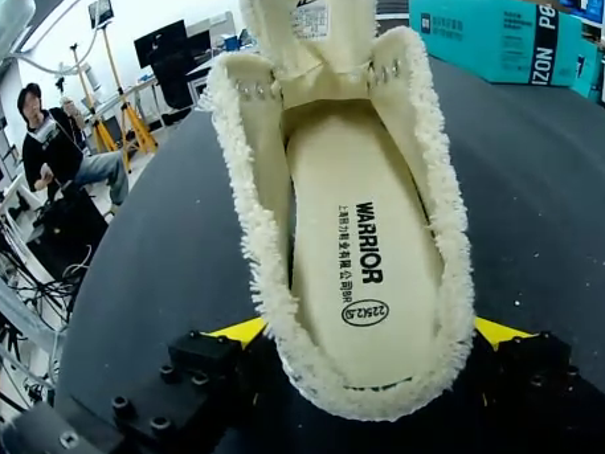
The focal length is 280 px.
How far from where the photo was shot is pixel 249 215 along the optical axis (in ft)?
0.30

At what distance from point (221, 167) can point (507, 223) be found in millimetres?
239

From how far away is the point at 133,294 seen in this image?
0.16m

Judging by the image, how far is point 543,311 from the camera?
3.55 inches

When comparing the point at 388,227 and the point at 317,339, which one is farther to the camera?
the point at 388,227

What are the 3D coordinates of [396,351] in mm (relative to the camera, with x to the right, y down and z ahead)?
(29, 42, 82)

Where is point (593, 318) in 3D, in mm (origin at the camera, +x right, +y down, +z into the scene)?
(139, 50, 74)

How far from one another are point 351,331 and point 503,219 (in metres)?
0.12

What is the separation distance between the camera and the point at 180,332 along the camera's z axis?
0.445ft

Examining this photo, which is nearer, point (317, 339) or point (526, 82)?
point (317, 339)

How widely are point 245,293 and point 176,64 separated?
2769 mm

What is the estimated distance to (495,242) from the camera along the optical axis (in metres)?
0.13

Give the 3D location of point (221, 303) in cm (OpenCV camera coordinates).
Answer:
(-4.5, 4.1, 14.4)

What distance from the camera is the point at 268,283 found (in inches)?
3.13

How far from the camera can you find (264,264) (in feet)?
0.27

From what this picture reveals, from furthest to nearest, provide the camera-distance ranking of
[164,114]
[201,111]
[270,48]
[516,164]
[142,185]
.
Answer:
[164,114] → [201,111] → [142,185] → [516,164] → [270,48]

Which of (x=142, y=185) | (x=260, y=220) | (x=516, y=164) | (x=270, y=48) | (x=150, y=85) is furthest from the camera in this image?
(x=150, y=85)

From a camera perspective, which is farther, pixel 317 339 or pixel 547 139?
pixel 547 139

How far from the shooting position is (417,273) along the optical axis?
0.10 metres

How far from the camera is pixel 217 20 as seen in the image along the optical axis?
2.40 metres

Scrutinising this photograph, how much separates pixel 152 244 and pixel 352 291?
0.543 ft

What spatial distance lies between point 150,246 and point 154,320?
0.07 m

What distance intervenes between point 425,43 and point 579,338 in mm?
610
